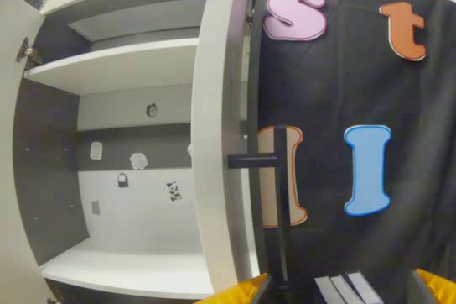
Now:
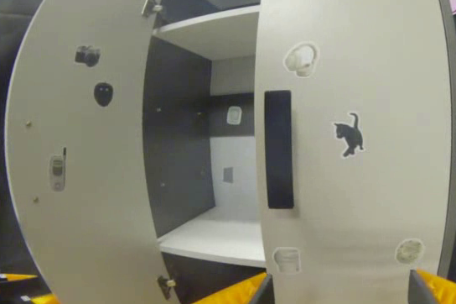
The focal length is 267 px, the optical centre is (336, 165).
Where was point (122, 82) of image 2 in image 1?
out of view
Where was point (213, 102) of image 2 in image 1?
[79, 138]
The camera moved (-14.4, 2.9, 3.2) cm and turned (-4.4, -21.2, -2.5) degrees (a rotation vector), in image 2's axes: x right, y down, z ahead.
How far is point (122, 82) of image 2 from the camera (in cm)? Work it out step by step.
Match in image 1: out of view, so can't triangulate
Estimated depth: about 29.2 cm
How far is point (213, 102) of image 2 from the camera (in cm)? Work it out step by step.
Match in image 1: (79, 138)
Lens distortion: too large to triangulate
Estimated depth: about 60.3 cm
